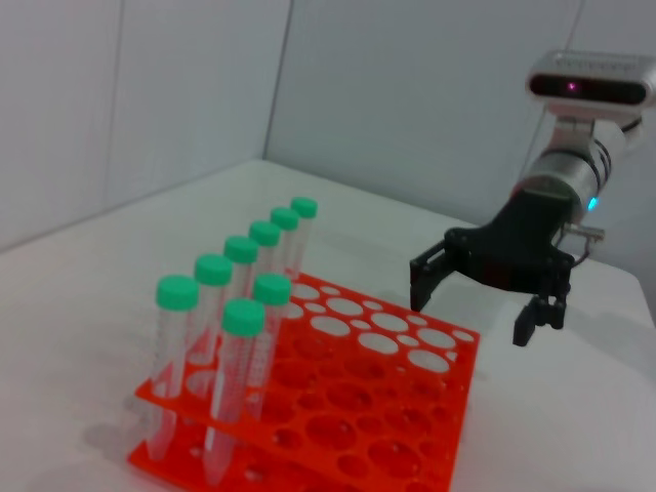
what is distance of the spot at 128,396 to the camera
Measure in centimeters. 40 cm
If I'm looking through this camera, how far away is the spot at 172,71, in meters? 0.69 m
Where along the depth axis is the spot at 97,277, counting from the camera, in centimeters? 53 cm
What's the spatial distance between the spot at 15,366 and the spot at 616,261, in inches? 31 in
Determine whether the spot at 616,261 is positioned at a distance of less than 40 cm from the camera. No
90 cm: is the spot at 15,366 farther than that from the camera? No
